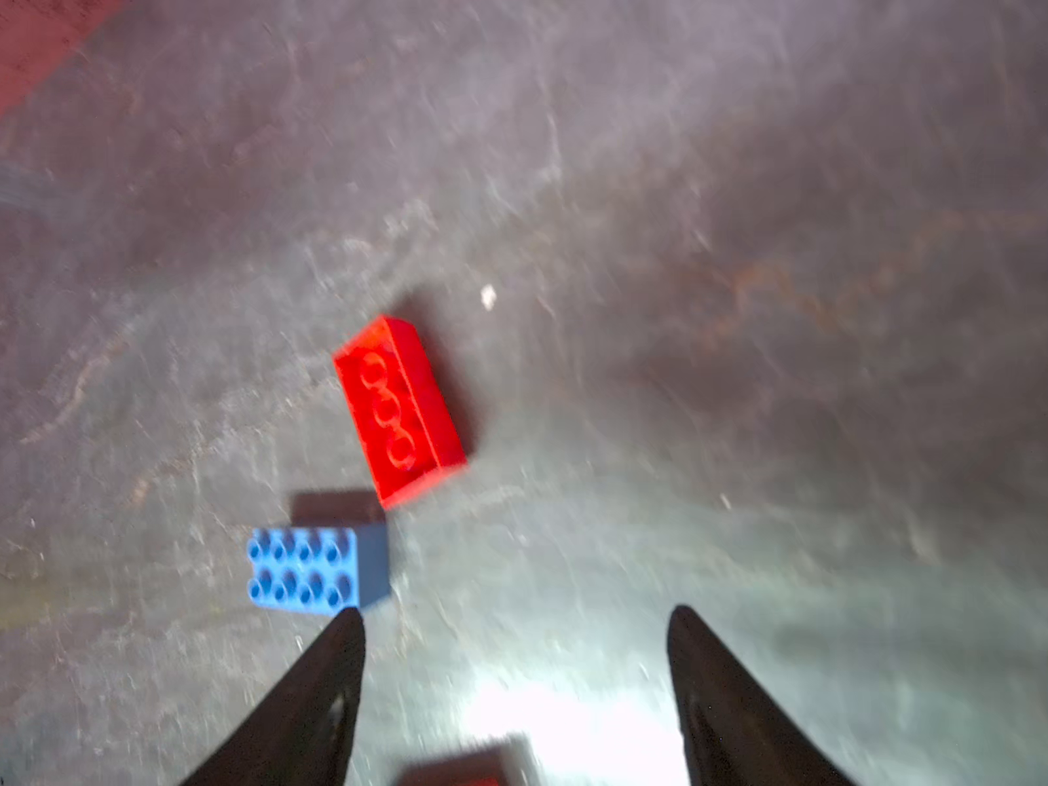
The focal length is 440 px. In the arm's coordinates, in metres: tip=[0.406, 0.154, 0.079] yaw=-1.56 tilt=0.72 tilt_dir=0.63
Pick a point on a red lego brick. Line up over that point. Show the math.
Red lego brick: pixel (407, 432)
Spot straight below the gripper: (604, 558)
Offset right in the image: about -0.070 m
Offset up in the image: about 0.041 m
Image right, in the arm's axes = (cos(yaw), sin(yaw)) = (cos(-1.56), sin(-1.56)) = (0.011, -1.000)
Image up, in the arm's axes = (-sin(yaw), cos(yaw)) = (1.000, 0.011)
Move = offset right * image right + offset up * image up = -0.070 * (0.011, -1.000) + 0.041 * (1.000, 0.011) = (0.040, 0.070) m
Goal = tip + move = (0.406, 0.154) + (0.040, 0.070) = (0.446, 0.224) m
Length of the move = sqrt(0.040^2 + 0.070^2) = 0.081 m
Already lined up (within 0.02 m)? 0.081 >= 0.02, so no
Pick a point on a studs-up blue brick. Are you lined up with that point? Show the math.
Studs-up blue brick: pixel (319, 568)
Spot straight below the gripper: (604, 558)
Offset right in the image: about -0.116 m
Offset up in the image: about -0.014 m
Image right, in the arm's axes = (cos(yaw), sin(yaw)) = (cos(-1.56), sin(-1.56)) = (0.011, -1.000)
Image up, in the arm's axes = (-sin(yaw), cos(yaw)) = (1.000, 0.011)
Move = offset right * image right + offset up * image up = -0.116 * (0.011, -1.000) + (-0.014) * (1.000, 0.011) = (-0.015, 0.116) m
Goal = tip + move = (0.406, 0.154) + (-0.015, 0.116) = (0.391, 0.270) m
Length of the move = sqrt((-0.015)^2 + 0.116^2) = 0.117 m
Lined up (within 0.02 m)? 0.117 >= 0.02, so no
